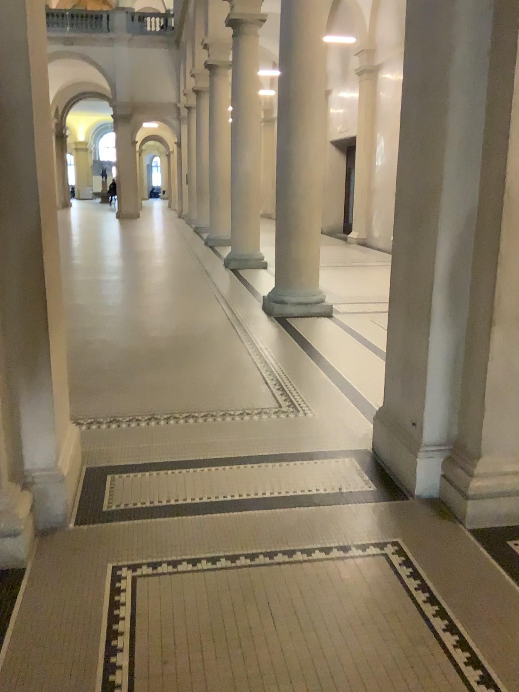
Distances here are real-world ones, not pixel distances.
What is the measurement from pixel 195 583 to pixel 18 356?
1.16 metres

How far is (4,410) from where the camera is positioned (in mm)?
2609

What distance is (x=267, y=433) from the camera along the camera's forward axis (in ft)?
13.0

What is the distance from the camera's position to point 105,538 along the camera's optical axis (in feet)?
9.23

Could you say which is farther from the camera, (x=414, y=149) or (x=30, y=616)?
(x=414, y=149)

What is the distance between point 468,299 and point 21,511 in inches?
84.6

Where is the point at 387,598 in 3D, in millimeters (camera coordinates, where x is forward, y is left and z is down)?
(2408, -475, 939)

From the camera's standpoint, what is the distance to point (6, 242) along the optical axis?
8.22 feet

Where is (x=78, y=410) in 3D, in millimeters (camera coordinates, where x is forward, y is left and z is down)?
(4232, 1200, 425)

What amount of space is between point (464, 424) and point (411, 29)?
76.1 inches

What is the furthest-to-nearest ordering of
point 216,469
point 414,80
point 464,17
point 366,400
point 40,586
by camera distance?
point 366,400, point 216,469, point 414,80, point 464,17, point 40,586

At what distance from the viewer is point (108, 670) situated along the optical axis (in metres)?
2.06

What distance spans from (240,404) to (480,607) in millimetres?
2296

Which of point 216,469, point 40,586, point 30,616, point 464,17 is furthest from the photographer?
point 216,469

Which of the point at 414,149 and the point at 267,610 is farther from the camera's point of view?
the point at 414,149

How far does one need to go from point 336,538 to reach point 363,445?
3.49 feet

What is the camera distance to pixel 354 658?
6.95 feet

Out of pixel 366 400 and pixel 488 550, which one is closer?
pixel 488 550

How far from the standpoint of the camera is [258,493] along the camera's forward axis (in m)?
3.20

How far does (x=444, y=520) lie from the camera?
3.00 m

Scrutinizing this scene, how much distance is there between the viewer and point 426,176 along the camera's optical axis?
9.80 ft

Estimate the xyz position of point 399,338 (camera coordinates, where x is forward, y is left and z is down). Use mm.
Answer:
(3399, -744, -42)

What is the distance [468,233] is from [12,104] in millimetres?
1982
